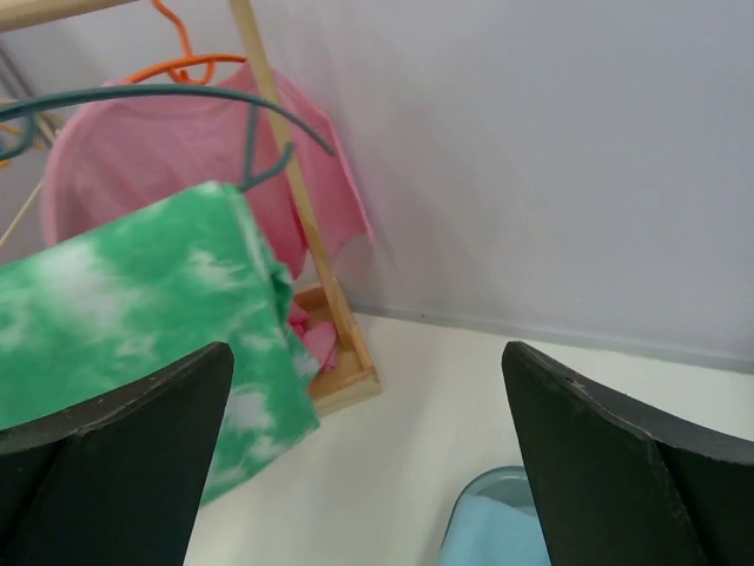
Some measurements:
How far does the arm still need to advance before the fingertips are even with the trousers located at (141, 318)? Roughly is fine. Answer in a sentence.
Along the tool axis, the trousers located at (141, 318) sits beyond the tool tip by 0.10 m.
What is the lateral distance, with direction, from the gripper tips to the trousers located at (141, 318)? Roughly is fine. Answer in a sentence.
To be in line with the trousers located at (141, 318), the fingertips should slide 0.15 m left.
